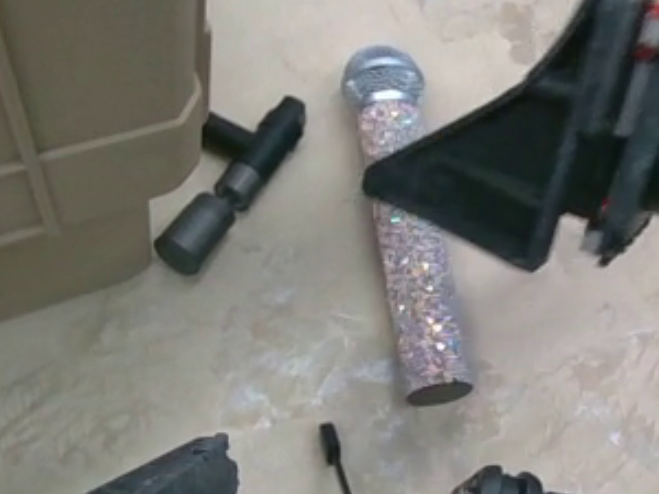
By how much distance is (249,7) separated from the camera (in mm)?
669

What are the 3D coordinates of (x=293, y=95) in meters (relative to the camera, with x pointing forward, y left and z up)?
(0.639, 0.019, 0.097)

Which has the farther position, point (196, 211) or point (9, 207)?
point (196, 211)

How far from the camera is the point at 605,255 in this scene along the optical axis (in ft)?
1.132

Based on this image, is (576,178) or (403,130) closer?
(576,178)

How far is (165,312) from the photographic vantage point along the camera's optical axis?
55.8 cm

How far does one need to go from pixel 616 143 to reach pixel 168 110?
14.9cm

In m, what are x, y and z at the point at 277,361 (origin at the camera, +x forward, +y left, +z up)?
(0.549, 0.026, -0.064)

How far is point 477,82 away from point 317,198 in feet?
0.489

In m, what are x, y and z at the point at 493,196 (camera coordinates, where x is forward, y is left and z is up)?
(0.335, -0.059, 0.018)

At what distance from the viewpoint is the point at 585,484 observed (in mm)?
523

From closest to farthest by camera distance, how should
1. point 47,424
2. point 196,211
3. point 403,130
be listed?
point 47,424 → point 196,211 → point 403,130

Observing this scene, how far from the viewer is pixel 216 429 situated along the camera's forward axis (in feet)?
1.729

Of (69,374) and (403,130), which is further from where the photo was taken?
(403,130)

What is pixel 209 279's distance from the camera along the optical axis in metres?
0.569

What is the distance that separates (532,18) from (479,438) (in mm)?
327

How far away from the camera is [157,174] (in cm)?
35.5

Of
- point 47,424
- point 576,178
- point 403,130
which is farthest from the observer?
point 403,130

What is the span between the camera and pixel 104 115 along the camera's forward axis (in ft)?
1.006

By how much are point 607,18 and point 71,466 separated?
0.357m

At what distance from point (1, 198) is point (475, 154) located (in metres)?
0.152

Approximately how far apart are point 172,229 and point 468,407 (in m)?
0.191

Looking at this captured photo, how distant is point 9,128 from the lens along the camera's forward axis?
0.291 metres
